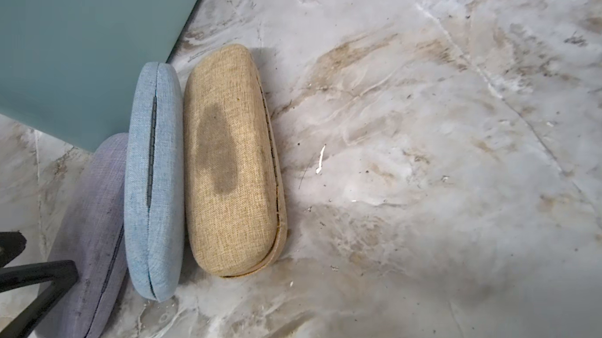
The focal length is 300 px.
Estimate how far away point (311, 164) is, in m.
0.196
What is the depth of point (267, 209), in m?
0.167
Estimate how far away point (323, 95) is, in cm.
20.8
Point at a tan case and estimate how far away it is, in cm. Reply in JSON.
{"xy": [233, 171], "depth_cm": 17.8}
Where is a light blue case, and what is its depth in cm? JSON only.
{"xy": [154, 206], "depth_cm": 17.7}
